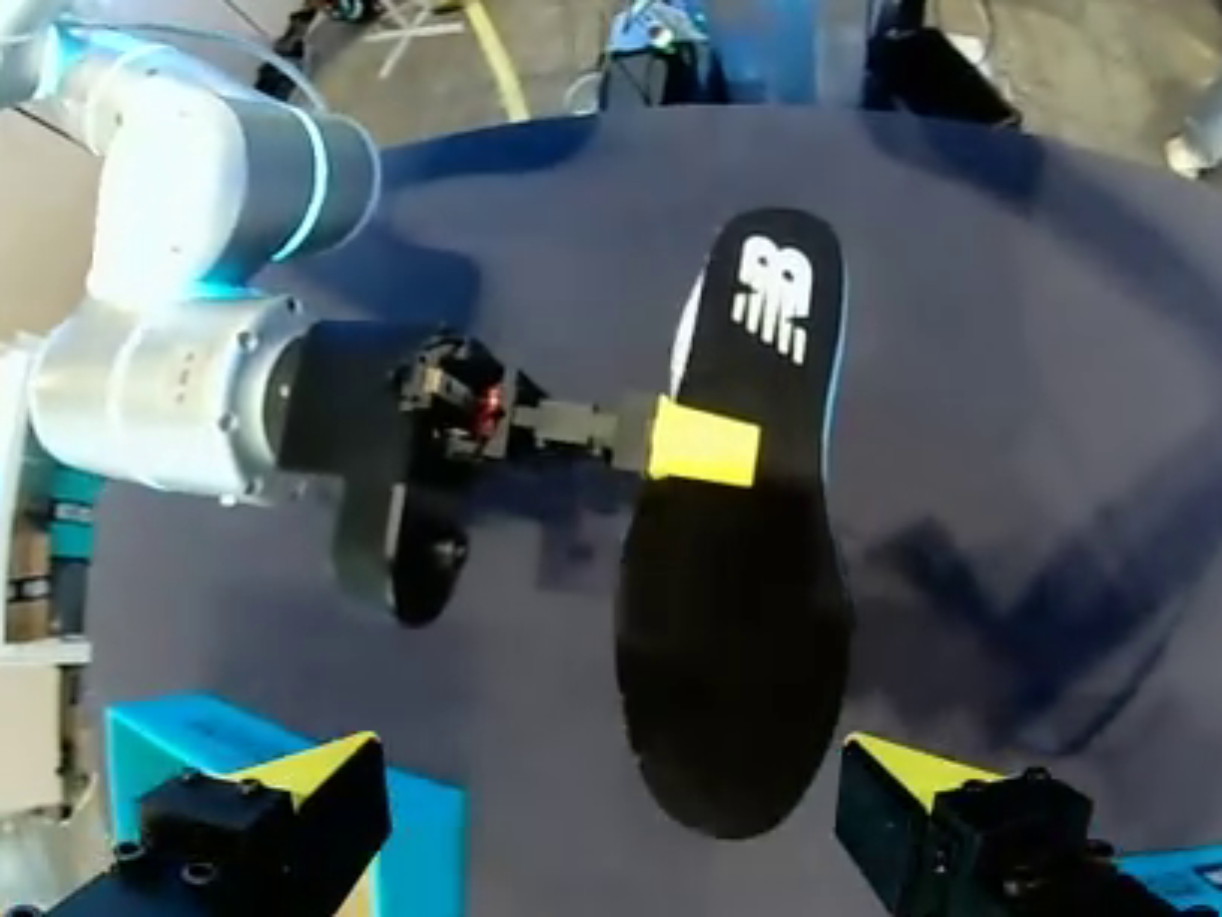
Width of the insole please.
A. 0.036 metres
B. 0.009 metres
C. 0.072 metres
D. 0.018 metres
C. 0.072 metres
